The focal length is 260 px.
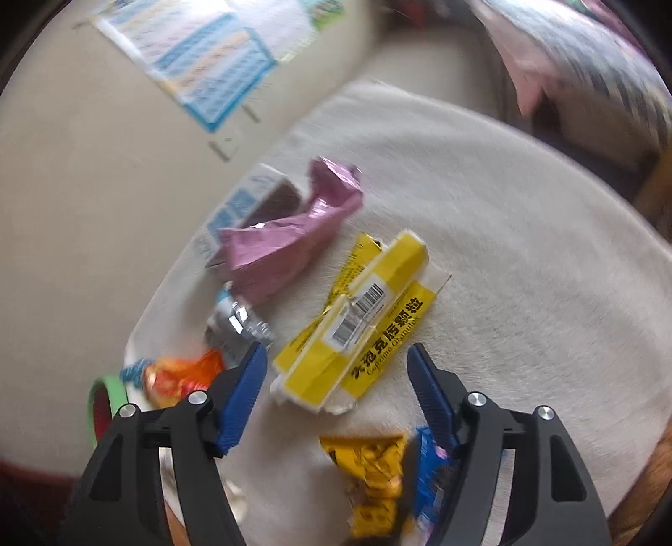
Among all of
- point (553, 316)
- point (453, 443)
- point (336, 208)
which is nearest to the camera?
point (453, 443)

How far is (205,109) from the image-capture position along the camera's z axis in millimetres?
518

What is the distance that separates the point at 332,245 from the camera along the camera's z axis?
0.715 ft

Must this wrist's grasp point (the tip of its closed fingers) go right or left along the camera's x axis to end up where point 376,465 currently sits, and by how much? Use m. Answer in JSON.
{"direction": "right", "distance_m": 0.021}

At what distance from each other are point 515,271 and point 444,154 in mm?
127

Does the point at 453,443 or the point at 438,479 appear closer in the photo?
the point at 453,443

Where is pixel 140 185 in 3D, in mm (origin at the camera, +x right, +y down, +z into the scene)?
(-455, -226, 436)

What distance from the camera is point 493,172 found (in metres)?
0.182

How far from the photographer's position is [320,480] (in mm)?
152

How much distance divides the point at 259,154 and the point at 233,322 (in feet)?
2.444

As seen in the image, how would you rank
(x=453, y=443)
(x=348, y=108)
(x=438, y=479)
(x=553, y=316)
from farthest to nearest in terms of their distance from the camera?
(x=348, y=108) > (x=553, y=316) > (x=438, y=479) > (x=453, y=443)

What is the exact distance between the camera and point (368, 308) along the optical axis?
0.492ft

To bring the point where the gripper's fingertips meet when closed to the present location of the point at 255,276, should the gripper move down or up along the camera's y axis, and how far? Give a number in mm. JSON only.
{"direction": "up", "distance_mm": 42}

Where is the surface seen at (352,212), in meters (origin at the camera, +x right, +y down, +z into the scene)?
(0.014, -0.062, 0.221)

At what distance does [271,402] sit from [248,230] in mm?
142

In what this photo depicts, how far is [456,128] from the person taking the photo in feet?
0.692

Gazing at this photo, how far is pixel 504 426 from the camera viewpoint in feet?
0.203

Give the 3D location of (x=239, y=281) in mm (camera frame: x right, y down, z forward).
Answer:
(-81, -1, 204)

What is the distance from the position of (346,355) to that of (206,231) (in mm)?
190

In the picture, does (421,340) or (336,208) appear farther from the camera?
(336,208)

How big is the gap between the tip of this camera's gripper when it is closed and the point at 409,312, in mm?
59

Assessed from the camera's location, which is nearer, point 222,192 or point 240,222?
point 240,222

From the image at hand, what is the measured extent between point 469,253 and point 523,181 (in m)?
0.094

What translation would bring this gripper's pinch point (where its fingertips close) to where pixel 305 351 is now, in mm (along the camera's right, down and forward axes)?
(-19, 2, 14)

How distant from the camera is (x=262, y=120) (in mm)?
709

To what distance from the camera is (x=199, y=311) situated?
25.6 centimetres

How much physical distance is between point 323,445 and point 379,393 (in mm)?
51
